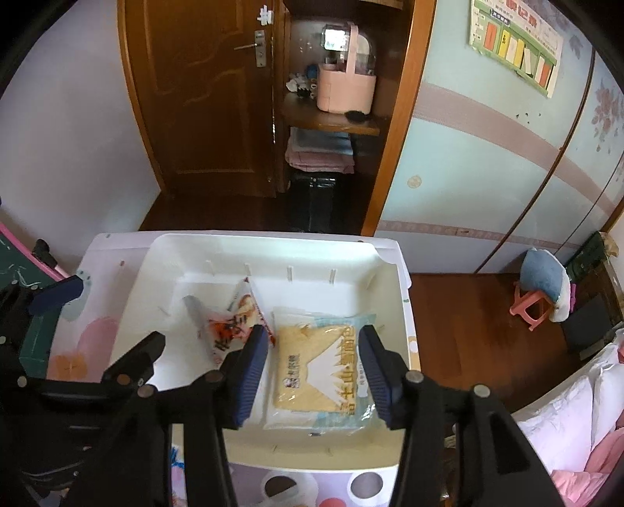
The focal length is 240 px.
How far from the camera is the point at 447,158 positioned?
2.014ft

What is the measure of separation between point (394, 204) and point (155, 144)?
4.603 ft

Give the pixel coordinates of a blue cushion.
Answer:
(542,288)

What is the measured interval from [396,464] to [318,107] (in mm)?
881

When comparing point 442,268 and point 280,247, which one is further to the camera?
point 442,268

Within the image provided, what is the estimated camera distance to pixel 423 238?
953 millimetres

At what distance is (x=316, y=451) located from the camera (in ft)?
0.658

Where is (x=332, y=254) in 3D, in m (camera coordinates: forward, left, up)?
(0.297, -0.025, 0.017)

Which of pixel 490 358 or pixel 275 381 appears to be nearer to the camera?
pixel 275 381

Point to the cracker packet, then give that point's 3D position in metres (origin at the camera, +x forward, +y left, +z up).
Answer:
(324,374), at (0.247, -0.013, -0.118)

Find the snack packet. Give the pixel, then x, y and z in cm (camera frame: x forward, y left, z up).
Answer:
[230, 323], at (24.3, 8.9, -5.9)

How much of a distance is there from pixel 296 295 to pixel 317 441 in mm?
197

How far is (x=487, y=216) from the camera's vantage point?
32.04 inches

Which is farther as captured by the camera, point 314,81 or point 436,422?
point 314,81

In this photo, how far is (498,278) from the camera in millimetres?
1218

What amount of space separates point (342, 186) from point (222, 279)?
0.797m

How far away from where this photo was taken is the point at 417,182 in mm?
706

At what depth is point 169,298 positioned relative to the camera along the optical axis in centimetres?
30.6

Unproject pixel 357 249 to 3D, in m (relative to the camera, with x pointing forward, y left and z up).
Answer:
(0.286, -0.055, 0.024)

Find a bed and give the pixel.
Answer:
[577, 428]

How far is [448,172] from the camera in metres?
0.660
